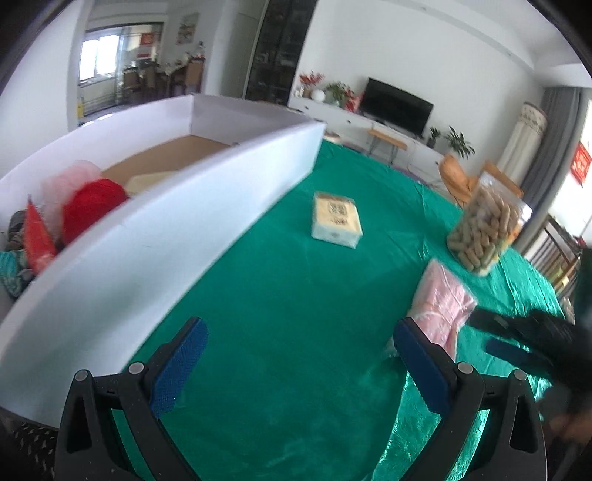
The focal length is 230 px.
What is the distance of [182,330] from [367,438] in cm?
14.7

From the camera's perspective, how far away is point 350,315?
203 millimetres

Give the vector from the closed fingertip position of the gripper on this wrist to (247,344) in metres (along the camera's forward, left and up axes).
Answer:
(0.031, 0.039, -0.034)

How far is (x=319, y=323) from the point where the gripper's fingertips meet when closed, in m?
0.066

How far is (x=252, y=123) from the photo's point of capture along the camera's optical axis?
14.53 inches

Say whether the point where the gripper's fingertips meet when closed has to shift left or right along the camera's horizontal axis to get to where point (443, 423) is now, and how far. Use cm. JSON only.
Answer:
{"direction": "right", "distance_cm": 4.1}

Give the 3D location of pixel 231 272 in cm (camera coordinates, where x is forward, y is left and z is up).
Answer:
(20.6, 6.3, -1.7)

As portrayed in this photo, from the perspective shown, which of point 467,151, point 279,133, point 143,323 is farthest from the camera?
point 467,151

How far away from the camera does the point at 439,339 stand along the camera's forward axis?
168 mm

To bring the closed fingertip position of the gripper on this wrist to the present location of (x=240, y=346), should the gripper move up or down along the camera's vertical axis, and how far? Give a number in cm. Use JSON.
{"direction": "down", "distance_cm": 3.4}

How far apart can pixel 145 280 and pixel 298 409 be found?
0.134 m

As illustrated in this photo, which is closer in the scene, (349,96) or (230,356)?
(230,356)

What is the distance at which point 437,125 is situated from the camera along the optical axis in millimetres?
2045

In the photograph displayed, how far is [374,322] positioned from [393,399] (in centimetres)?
7.7

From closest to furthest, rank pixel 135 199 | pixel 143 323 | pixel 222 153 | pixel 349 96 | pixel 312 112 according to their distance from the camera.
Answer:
pixel 135 199 → pixel 143 323 → pixel 222 153 → pixel 349 96 → pixel 312 112

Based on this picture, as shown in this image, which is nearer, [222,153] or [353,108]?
[222,153]

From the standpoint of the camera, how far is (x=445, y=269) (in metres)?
0.272

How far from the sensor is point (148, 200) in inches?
3.96

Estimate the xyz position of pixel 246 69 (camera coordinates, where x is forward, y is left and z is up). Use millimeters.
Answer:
(2755, 863, 3047)

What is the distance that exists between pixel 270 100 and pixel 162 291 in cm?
340.1

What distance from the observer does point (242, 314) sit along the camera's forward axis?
0.585ft

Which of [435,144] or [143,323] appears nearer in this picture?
[143,323]

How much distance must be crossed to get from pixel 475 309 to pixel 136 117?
0.540 metres

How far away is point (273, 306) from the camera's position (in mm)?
191

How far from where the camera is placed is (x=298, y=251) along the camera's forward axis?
0.246m

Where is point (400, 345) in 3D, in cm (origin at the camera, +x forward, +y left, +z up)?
(9.6, -4.9, -4.4)

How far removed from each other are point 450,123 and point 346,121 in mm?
1321
